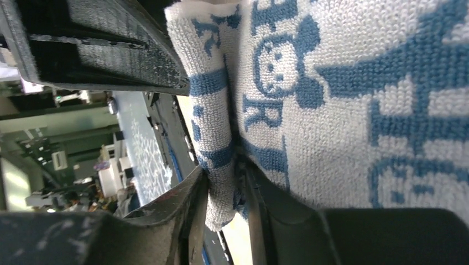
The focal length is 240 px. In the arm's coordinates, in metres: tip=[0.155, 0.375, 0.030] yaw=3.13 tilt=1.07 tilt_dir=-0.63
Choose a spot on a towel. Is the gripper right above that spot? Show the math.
Towel: at (329, 78)
Going straight down, the gripper lands at: (230, 166)
Error right in the picture ≈ 0.065 m
Error up in the picture ≈ 0.061 m
Picture right, in the arm's axes = (cos(yaw), sin(yaw)) = (cos(3.13), sin(3.13)) = (-1.000, 0.012)
Picture up, in the arm's axes = (-sin(yaw), cos(yaw)) = (-0.012, -1.000)
Move = error right * picture right + error up * picture up = 0.065 * (-1.000, 0.012) + 0.061 * (-0.012, -1.000) = (-0.066, -0.060) m
Target = tip + move = (0.155, 0.375) + (-0.066, -0.060) = (0.089, 0.315) m
Distance to move = sqrt((-0.066)^2 + (-0.060)^2) = 0.089 m
Lined up (within 0.02 m)? 0.089 >= 0.02, so no
